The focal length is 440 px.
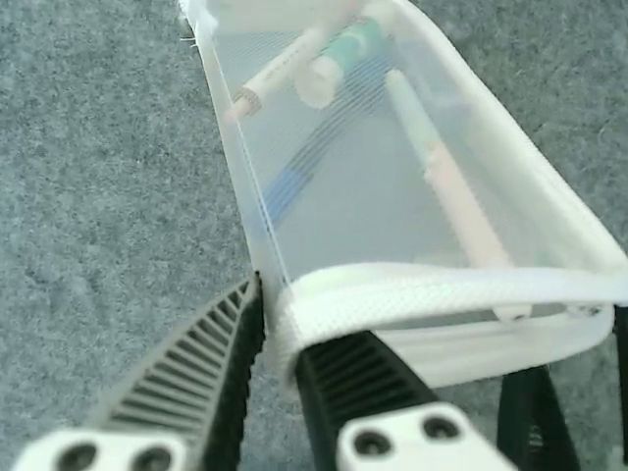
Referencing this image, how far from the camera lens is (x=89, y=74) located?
250 mm

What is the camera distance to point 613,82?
308mm

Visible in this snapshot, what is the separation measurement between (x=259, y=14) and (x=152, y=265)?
15.6 centimetres

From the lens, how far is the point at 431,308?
0.122 metres

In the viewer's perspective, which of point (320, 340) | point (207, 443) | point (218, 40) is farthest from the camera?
point (218, 40)

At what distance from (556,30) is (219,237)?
0.262m

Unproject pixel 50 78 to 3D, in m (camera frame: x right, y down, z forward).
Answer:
(-0.147, -0.089, 0.247)

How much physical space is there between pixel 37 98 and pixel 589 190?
34.5 cm

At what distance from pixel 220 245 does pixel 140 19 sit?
136mm

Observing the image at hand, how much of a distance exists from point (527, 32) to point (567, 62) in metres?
0.035

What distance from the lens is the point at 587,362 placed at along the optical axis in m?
0.292

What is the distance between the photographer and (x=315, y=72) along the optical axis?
0.839 feet

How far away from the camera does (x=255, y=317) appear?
0.409 feet

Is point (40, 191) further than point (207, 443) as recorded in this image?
Yes

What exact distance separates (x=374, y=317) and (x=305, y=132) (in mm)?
166

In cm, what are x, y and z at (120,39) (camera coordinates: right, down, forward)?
(-10.9, -11.2, 25.1)

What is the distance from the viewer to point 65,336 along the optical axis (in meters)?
0.254

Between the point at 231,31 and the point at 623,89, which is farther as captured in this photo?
the point at 623,89

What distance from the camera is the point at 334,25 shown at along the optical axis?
0.257 m

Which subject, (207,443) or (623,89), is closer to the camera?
(207,443)

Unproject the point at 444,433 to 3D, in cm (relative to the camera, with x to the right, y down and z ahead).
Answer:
(2.2, 3.4, 7.7)

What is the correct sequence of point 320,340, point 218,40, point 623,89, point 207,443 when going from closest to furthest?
1. point 207,443
2. point 320,340
3. point 218,40
4. point 623,89

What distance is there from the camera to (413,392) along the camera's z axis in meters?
0.089
